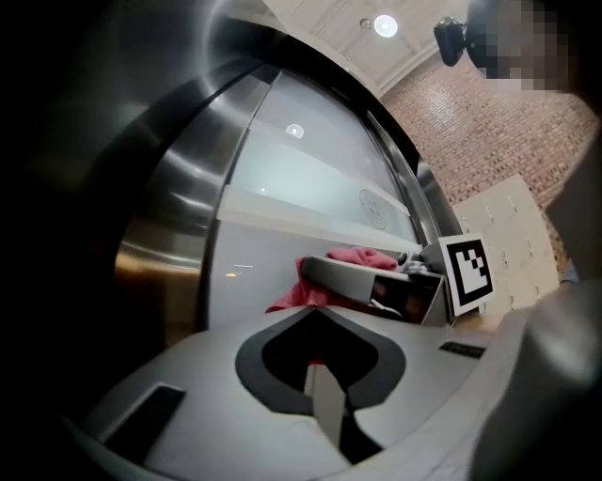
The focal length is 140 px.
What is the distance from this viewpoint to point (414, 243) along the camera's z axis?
50.6 cm

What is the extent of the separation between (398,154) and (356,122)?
1.278 ft

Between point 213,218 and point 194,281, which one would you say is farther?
point 213,218

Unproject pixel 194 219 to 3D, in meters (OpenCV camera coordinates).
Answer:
(-0.122, -0.020, 0.130)

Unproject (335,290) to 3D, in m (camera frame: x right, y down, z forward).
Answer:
(0.027, 0.051, 0.127)

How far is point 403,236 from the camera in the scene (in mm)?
461

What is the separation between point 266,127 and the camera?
247 millimetres

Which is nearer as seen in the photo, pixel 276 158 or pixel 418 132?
pixel 276 158

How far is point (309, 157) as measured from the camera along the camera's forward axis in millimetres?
294

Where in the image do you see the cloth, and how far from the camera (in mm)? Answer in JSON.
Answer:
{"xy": [353, 256], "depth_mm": 148}

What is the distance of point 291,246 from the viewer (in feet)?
0.634

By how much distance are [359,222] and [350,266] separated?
8.70 inches

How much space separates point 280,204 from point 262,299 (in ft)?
0.435

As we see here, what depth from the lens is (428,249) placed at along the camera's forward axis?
0.399ft

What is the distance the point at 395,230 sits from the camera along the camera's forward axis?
43.6cm

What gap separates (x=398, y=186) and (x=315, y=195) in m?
0.609

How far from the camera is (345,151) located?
42.8cm

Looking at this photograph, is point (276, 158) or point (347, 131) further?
point (347, 131)
